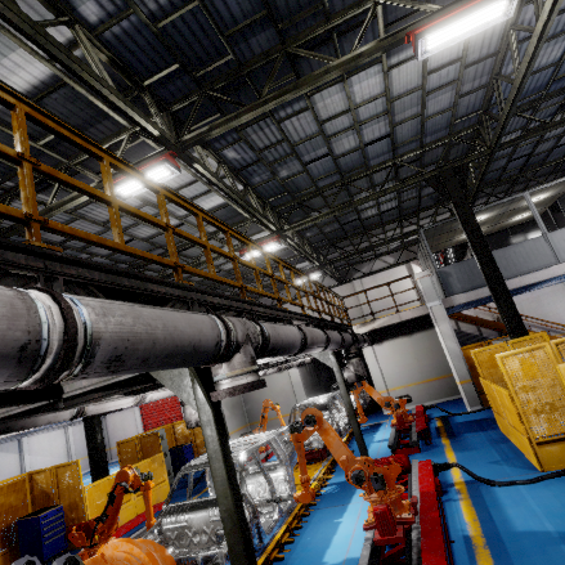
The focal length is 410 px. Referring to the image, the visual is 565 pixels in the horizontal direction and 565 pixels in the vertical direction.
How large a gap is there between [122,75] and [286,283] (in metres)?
5.44

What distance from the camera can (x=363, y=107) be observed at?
1127 centimetres

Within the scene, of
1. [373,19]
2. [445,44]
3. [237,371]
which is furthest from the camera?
[373,19]

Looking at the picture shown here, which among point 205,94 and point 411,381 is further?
point 411,381

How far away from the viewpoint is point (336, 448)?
7504 millimetres

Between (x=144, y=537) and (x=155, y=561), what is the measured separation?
19.4 ft

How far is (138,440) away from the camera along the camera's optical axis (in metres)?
15.4

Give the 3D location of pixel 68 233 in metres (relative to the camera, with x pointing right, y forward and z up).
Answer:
(-1.70, 3.11, 0.39)

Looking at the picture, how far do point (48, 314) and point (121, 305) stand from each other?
2.10 feet

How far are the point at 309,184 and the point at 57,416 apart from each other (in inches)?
434

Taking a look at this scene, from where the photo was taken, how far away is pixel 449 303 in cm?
1700

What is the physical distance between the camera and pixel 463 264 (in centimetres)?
1708

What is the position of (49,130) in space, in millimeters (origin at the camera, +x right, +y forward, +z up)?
(-2013, 3330, 1312)

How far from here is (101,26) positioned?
6.47 m

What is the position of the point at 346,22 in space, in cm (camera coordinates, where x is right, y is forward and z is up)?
(126, 817, 521)

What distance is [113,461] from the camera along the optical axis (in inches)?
1329

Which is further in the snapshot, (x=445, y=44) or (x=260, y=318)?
(x=445, y=44)

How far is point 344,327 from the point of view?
1569 centimetres

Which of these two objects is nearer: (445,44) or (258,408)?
(445,44)

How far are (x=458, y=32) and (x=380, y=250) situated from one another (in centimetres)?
2154

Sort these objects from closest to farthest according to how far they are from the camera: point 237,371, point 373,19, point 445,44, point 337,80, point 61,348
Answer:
point 61,348, point 237,371, point 445,44, point 373,19, point 337,80

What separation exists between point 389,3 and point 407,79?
3215 millimetres

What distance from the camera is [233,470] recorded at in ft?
14.0
